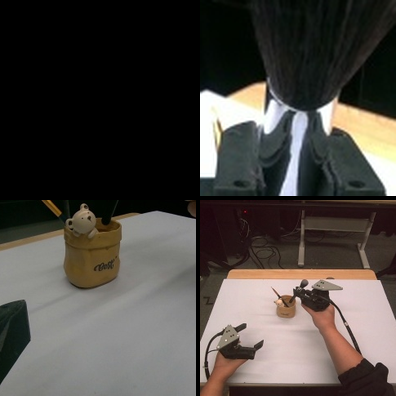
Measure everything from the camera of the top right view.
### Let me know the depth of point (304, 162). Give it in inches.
About 3.4 inches

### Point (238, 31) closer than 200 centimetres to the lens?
Yes

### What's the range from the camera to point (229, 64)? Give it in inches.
About 48.5 inches

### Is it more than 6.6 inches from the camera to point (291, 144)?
No

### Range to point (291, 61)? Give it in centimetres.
About 7.2 centimetres

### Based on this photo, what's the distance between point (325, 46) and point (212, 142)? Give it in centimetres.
About 36.9 centimetres

